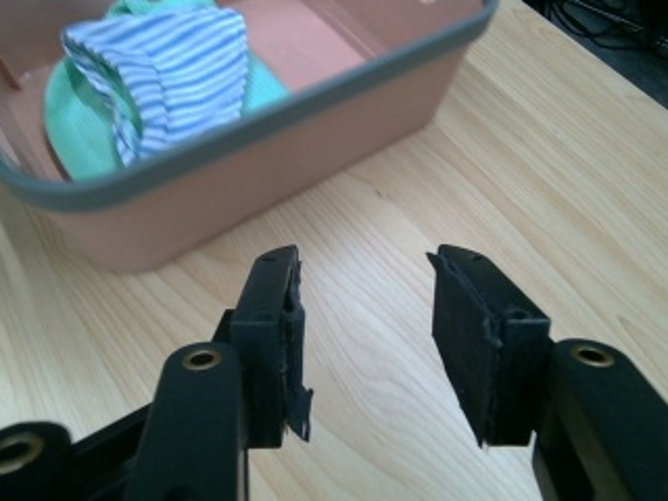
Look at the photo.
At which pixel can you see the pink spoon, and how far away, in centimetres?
I can't see the pink spoon here.
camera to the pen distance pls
The camera can't see the pen from here.
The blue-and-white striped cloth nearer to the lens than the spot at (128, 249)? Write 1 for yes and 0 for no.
0
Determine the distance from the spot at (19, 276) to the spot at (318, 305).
About 15.9 centimeters
